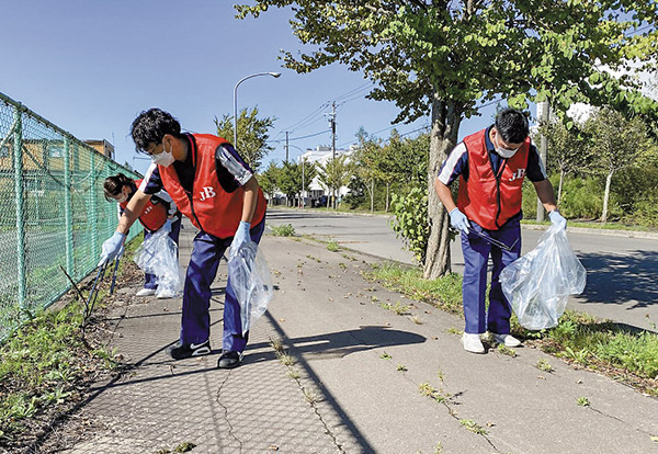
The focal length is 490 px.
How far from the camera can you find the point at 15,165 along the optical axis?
4305mm

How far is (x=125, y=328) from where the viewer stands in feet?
15.2

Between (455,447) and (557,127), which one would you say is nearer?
(455,447)

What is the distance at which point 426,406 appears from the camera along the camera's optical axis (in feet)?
9.44

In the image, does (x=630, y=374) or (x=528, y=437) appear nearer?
(x=528, y=437)

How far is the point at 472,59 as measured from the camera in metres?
5.27

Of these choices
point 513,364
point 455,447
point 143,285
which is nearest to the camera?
point 455,447

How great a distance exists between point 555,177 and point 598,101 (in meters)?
22.6

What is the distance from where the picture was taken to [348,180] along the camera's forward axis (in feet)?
162

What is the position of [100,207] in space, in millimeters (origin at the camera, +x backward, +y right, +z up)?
(-9219, -4317, 362)

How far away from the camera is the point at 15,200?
4.37 m

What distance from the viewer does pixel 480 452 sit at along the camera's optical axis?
236 centimetres

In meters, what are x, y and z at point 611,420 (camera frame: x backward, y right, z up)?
(-2.73, 1.58, -1.08)

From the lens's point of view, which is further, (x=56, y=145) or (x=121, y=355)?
(x=56, y=145)

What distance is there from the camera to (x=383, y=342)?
4172 mm

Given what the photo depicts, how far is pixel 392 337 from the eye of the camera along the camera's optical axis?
171 inches

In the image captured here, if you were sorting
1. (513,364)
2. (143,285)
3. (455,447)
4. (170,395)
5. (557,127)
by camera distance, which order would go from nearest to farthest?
(455,447) → (170,395) → (513,364) → (143,285) → (557,127)

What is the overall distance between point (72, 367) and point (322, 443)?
81.6 inches

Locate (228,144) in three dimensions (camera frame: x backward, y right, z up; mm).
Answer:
(-3568, -733, 605)

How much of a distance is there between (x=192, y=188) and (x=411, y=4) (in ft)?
15.6

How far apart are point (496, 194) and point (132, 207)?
2.90 m

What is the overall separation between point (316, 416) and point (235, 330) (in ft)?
3.55

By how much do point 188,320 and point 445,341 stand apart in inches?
84.8
